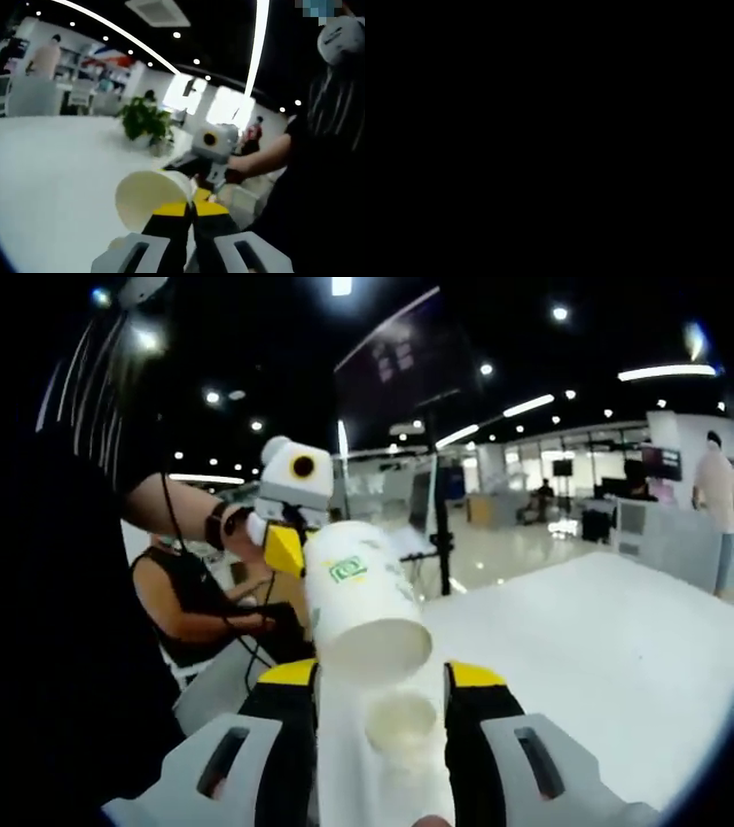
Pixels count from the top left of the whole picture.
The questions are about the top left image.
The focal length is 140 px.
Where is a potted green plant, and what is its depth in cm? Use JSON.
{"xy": [143, 121], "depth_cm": 74.3}
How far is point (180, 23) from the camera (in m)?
1.749
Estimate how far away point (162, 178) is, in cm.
10.5
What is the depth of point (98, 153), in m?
0.596
